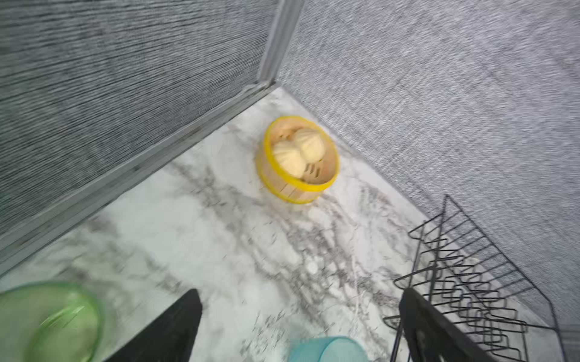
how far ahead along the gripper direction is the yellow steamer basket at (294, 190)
Around 263 millimeters to go.
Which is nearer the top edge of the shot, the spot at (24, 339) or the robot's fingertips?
The robot's fingertips are closer to the top edge than the spot at (24, 339).
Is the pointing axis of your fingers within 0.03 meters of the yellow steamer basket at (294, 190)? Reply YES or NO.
NO.
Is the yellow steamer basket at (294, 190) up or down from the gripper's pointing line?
Move down.
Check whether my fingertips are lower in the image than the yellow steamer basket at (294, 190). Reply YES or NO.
YES.
